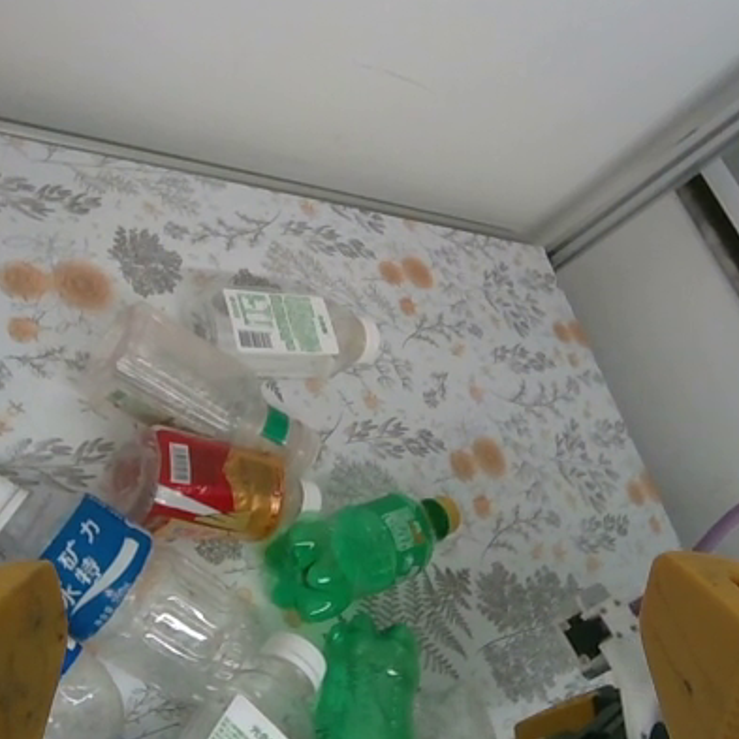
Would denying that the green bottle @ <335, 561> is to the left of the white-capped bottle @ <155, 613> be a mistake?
no
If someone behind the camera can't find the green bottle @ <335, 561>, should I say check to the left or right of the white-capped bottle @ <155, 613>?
right
